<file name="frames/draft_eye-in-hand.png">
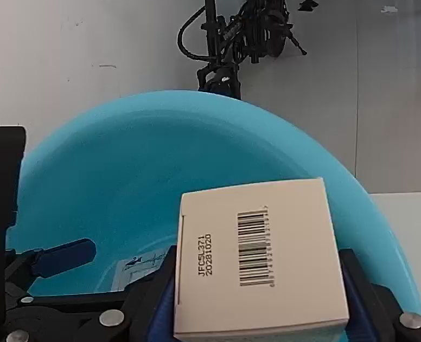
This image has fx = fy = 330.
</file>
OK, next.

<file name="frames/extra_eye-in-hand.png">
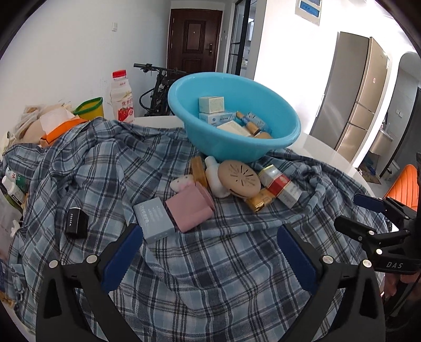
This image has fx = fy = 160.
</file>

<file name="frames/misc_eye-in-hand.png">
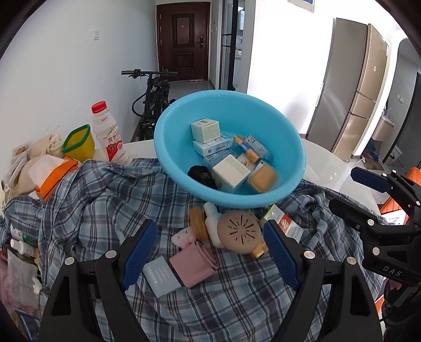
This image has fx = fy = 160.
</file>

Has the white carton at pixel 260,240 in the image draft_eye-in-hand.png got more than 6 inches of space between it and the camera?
No
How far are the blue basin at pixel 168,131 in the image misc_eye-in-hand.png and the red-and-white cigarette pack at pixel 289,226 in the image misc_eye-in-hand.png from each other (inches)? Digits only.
11.9
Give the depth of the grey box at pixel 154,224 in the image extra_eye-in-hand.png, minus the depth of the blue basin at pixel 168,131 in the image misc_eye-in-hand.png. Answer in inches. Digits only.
-3.6
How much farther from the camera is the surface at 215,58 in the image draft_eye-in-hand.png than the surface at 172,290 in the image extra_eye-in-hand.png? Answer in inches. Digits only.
41.2
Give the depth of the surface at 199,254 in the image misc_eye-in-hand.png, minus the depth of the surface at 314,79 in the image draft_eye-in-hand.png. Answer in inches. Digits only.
-55.8
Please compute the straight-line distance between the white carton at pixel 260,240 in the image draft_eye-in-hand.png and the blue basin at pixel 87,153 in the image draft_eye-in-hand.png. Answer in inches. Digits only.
6.4
